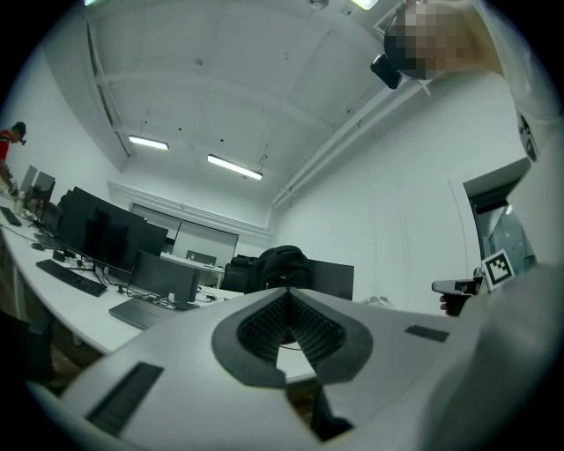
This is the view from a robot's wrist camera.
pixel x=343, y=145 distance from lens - 1.53 meters.
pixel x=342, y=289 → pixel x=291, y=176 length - 2.77 meters.
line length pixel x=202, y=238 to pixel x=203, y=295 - 2.94 meters.
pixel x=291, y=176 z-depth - 3.14 meters.
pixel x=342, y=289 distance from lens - 0.98 meters.
